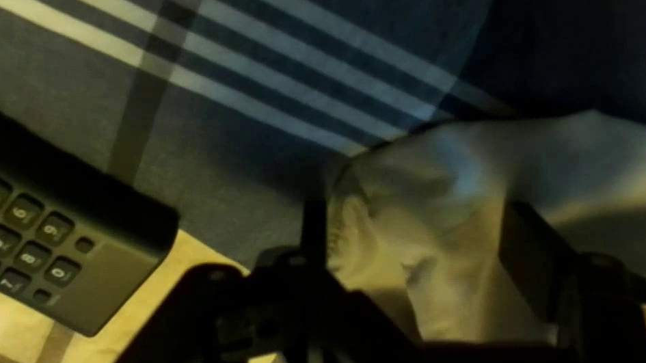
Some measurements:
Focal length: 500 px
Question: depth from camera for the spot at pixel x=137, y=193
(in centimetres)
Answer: 16.8 cm

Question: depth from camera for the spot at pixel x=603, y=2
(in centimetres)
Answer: 15.9 cm

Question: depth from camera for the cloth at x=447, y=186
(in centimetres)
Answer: 16.4 cm

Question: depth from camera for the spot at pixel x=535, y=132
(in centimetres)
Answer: 15.8 cm

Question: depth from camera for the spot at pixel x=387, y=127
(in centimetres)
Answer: 16.0 cm

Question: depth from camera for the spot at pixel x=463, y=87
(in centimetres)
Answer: 15.7 cm

